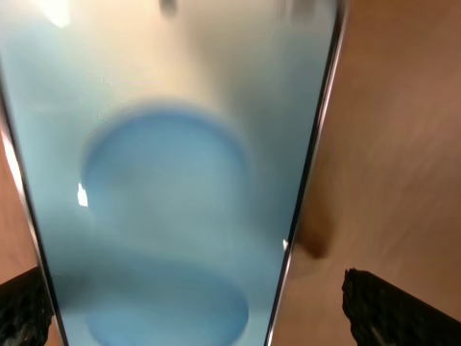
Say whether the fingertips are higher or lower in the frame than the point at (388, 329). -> Higher.
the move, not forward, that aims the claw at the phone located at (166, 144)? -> 0.009 meters left / 0.045 meters up.
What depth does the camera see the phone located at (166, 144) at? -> 0.078 meters.
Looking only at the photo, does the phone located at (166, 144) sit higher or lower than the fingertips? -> Higher.
